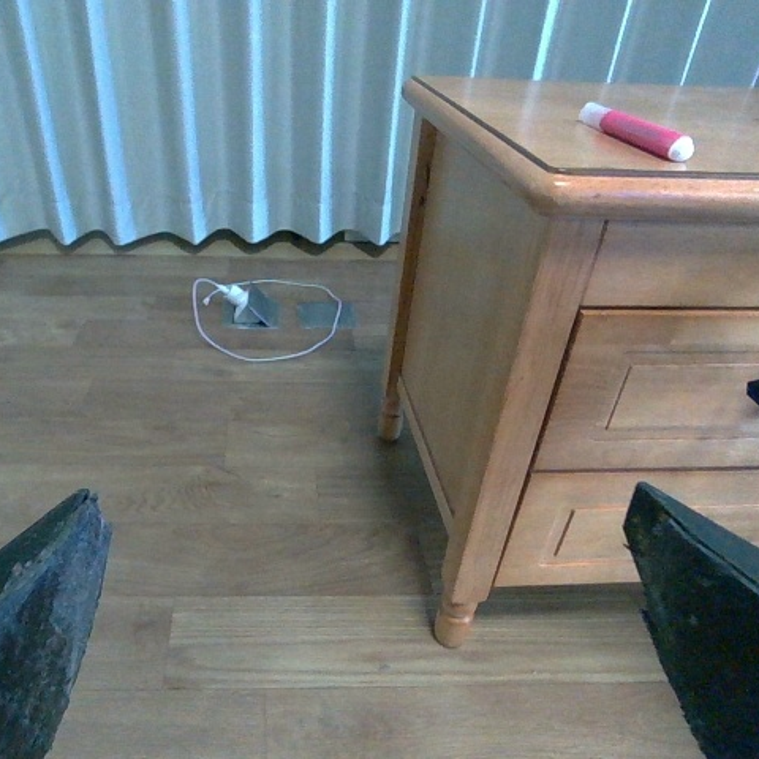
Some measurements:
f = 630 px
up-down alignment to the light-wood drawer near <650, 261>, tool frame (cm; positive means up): -6.4
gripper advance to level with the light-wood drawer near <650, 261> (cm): 32.0
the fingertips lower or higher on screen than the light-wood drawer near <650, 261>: lower
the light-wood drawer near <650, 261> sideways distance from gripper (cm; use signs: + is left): -22.4
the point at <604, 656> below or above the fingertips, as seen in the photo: below
